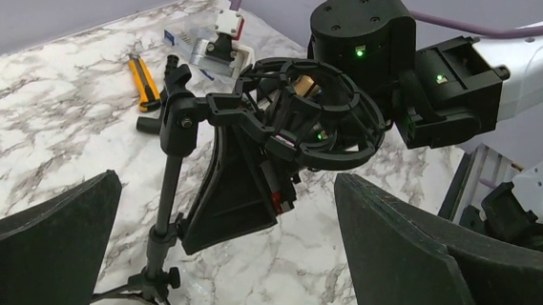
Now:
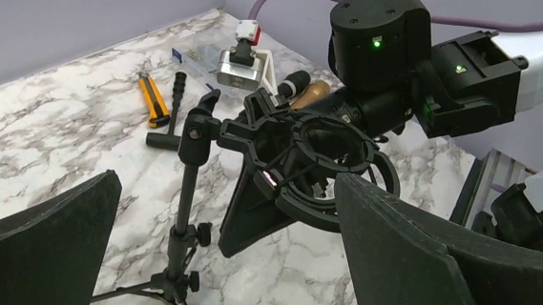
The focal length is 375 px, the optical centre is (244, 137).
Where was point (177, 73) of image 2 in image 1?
[169, 56]
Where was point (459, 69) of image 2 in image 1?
moved
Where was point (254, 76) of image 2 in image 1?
moved
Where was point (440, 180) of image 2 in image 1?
[430, 173]
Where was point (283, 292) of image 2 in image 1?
[275, 283]
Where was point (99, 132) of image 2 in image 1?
[87, 115]
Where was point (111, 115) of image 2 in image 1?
[100, 98]
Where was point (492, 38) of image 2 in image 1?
moved
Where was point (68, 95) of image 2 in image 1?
[54, 75]
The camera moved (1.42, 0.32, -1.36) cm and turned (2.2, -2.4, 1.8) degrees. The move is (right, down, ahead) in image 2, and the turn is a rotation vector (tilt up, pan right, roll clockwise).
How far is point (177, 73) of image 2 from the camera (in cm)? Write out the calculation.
Match in image 1: (169, 56)
Lens distortion: small
With the camera's turn undone = (169, 56) rotated by (-2.2, 2.4, -1.8) degrees = (183, 74)
Disparity in x = 183 - 177 = 6 px, too small to triangulate
Estimated depth ≈ 73.4 cm
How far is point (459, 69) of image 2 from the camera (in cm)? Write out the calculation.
Match in image 1: it moved, so can't triangulate
Estimated depth ≈ 27.9 cm
